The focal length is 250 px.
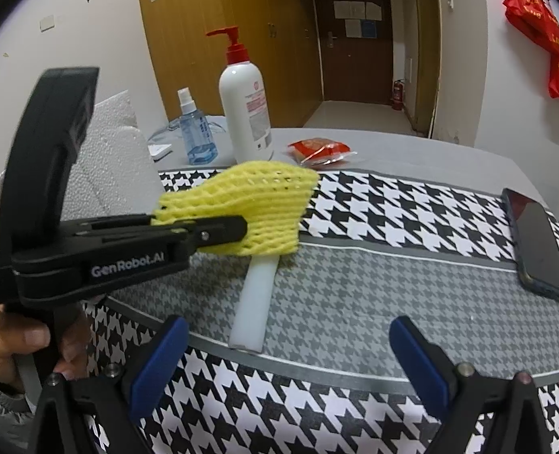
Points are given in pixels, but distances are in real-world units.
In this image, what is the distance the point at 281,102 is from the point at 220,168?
1803 millimetres

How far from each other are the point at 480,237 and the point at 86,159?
37.4 cm

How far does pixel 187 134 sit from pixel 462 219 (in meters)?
0.389

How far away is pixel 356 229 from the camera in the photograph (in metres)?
0.216

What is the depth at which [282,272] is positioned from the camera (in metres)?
0.194

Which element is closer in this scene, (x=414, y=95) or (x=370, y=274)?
(x=370, y=274)

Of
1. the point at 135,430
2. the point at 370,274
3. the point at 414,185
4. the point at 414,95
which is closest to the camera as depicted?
the point at 135,430

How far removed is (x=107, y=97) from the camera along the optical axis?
0.972 metres

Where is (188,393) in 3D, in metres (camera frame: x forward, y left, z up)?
(0.127, 0.062, -0.108)

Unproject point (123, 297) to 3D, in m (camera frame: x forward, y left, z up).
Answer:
(0.195, 0.151, -0.064)

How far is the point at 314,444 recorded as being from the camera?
9.6 cm

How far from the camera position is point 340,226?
224 millimetres

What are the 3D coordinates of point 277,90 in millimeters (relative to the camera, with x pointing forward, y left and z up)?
(1755, 26, 1098)

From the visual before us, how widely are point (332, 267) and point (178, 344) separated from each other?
0.432ft

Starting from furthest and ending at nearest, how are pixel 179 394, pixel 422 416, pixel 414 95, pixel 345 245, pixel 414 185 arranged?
pixel 414 95 > pixel 414 185 > pixel 345 245 > pixel 179 394 > pixel 422 416

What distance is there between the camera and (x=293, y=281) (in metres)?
0.186

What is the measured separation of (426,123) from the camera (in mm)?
2127

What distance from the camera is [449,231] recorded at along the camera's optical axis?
0.199m

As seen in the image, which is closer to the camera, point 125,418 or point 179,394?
point 125,418

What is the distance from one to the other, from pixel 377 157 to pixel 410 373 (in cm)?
29.8

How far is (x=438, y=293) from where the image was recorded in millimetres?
155

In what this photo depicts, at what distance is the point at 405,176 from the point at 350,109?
10.352ft

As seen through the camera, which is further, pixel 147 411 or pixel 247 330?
pixel 247 330
